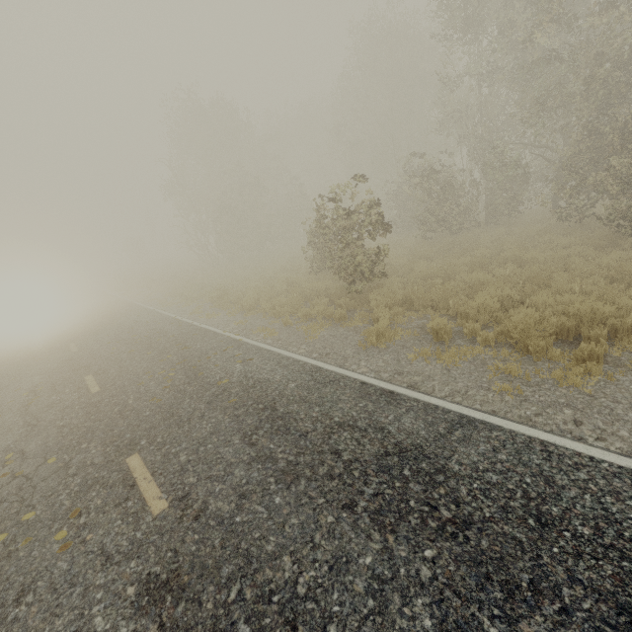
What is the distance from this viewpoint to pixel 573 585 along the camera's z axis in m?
2.38

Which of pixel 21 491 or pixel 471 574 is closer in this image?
pixel 471 574

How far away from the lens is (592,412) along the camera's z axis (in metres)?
4.21

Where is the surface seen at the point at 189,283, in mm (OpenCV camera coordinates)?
(-7285, -1842, 18141)

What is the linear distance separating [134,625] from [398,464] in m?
2.88

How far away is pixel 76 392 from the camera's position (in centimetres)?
766

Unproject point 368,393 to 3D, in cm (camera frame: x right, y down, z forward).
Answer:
(89, 131, 534)

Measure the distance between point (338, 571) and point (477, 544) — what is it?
4.08ft

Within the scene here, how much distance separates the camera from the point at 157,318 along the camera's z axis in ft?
44.8

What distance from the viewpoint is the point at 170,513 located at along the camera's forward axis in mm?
3723

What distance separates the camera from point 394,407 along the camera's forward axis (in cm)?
485

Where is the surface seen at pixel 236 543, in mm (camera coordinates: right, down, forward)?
(-806, 2307, 3203)

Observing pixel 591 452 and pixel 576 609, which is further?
pixel 591 452

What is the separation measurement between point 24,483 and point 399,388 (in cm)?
604

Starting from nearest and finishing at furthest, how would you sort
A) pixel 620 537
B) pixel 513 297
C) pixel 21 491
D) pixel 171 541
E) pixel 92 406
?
pixel 620 537
pixel 171 541
pixel 21 491
pixel 92 406
pixel 513 297

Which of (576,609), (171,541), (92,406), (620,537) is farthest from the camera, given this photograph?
(92,406)

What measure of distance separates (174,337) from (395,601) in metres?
9.72

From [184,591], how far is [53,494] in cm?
296

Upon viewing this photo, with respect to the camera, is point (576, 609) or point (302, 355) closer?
point (576, 609)

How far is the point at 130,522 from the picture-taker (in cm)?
371

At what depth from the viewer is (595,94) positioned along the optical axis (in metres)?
10.5

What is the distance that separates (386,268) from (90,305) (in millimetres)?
19238

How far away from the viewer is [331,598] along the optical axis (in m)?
2.59
